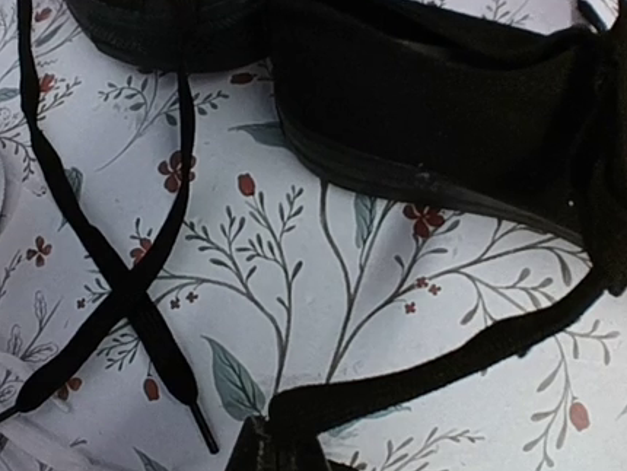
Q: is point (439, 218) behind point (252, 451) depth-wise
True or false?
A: true
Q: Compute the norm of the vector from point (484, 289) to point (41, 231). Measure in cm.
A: 17.5
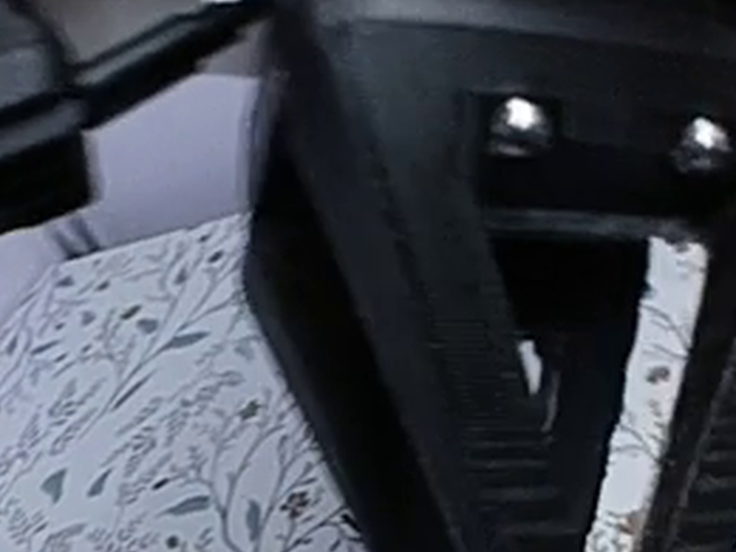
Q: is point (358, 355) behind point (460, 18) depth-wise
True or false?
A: true
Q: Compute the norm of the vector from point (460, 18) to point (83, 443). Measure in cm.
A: 52.6
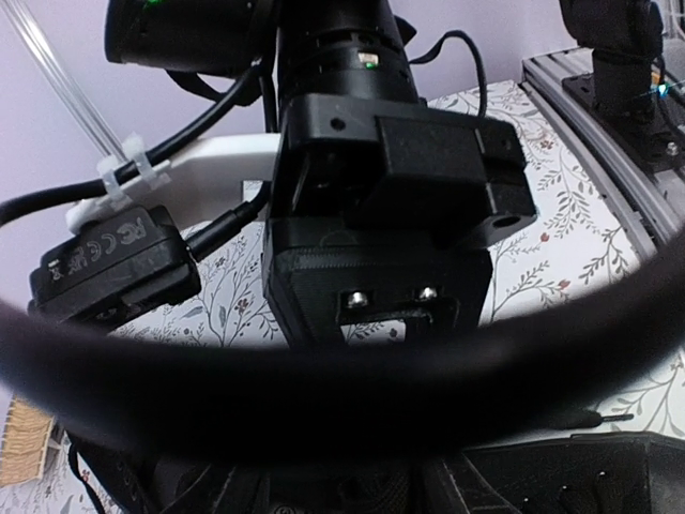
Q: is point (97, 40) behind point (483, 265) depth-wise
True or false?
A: true
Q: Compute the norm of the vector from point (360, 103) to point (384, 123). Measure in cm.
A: 0.7
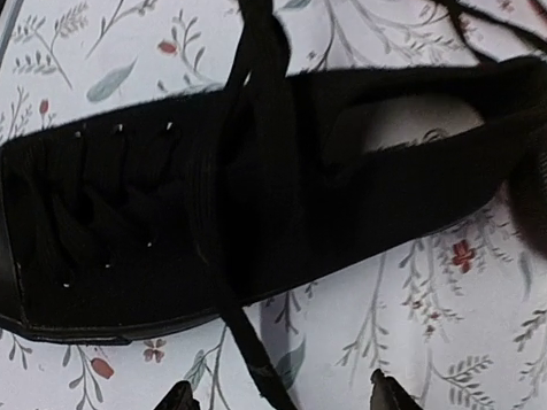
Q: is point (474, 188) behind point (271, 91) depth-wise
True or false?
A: true
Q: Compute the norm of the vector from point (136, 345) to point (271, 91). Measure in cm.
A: 11.6
